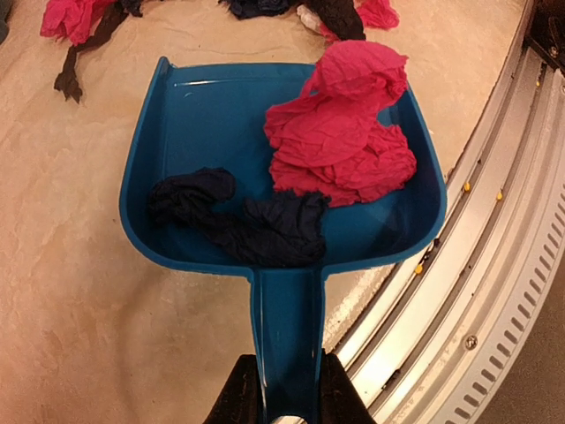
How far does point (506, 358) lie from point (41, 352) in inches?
13.20

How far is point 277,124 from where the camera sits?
0.367 feet

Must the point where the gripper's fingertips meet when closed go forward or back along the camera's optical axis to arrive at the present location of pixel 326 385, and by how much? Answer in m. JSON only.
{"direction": "back", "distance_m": 0.021}

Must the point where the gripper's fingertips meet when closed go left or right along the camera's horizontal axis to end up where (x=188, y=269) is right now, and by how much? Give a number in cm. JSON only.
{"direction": "left", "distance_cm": 2.9}

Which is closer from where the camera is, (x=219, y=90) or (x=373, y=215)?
(x=373, y=215)

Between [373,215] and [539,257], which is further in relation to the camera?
[539,257]

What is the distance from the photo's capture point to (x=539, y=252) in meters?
0.184

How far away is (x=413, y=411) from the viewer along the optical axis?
163mm

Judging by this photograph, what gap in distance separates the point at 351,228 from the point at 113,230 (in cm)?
14.7

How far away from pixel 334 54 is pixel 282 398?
10.8 cm

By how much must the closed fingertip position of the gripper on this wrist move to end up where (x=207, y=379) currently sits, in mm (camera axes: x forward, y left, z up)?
(71, 46, -49)

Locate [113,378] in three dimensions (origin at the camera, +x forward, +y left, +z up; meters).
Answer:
(0.161, 0.110, -0.107)

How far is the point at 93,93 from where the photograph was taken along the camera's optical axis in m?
0.195

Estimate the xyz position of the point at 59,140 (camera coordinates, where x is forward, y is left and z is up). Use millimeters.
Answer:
(187, 167, 54)

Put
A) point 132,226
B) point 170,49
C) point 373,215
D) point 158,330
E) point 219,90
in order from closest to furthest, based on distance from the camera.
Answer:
point 132,226, point 373,215, point 219,90, point 158,330, point 170,49

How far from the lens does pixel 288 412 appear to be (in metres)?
0.082

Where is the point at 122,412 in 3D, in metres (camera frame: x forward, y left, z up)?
(0.157, 0.106, -0.131)

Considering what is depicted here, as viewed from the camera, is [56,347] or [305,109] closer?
[305,109]

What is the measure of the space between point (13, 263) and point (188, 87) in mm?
186

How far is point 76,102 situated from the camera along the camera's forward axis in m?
0.193

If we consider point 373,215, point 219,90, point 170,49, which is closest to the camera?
point 373,215

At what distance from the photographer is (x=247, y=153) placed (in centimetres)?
13.0

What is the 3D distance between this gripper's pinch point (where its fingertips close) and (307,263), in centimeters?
3.6

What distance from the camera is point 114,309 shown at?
0.170m

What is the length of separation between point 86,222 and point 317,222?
0.520 ft

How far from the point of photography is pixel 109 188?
183 mm

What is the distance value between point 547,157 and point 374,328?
0.213 metres
